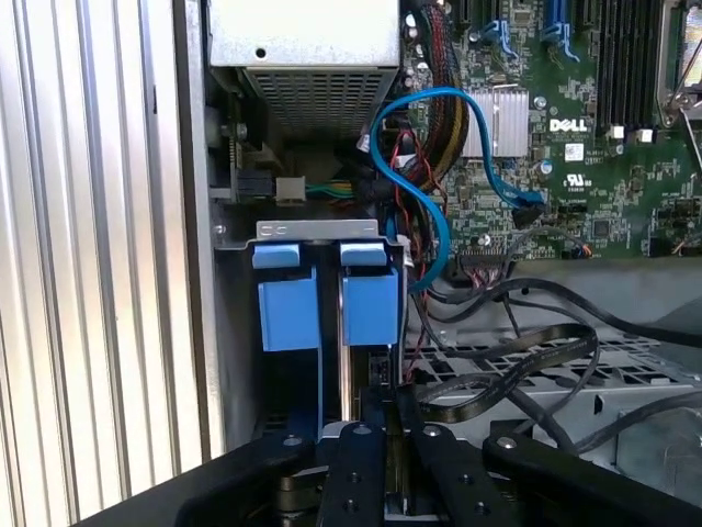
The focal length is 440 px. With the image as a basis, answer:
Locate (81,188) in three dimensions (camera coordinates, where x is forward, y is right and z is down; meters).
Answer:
(0.292, -0.182, -0.055)

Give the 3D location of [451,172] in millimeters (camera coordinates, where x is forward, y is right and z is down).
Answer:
(295, 69, -66)

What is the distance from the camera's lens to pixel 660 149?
0.305 metres

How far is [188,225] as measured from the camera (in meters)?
0.301

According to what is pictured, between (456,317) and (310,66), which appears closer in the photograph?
(310,66)

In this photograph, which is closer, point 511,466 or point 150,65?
point 511,466

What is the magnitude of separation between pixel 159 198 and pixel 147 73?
8.4 cm

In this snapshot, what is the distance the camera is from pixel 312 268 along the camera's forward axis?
0.166 m

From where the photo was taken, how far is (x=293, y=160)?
27.8 cm

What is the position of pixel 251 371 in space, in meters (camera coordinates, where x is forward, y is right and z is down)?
(0.221, -0.050, 0.052)

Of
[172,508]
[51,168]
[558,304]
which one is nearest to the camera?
[172,508]

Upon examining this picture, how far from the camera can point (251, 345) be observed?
214 mm

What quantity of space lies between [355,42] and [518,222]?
0.201 meters

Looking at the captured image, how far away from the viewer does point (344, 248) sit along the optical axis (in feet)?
0.519

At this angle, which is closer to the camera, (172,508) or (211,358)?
(172,508)

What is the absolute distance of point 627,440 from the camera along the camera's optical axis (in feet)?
0.759

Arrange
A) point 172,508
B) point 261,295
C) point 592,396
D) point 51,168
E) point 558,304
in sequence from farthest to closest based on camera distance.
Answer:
point 558,304 > point 51,168 > point 592,396 > point 261,295 > point 172,508

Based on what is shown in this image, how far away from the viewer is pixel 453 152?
9.19 inches

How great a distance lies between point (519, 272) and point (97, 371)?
1.023ft

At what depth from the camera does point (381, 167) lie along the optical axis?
18.9 centimetres

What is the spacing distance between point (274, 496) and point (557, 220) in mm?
280

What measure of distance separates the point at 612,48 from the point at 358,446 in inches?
12.70

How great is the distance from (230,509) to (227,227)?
0.332 feet
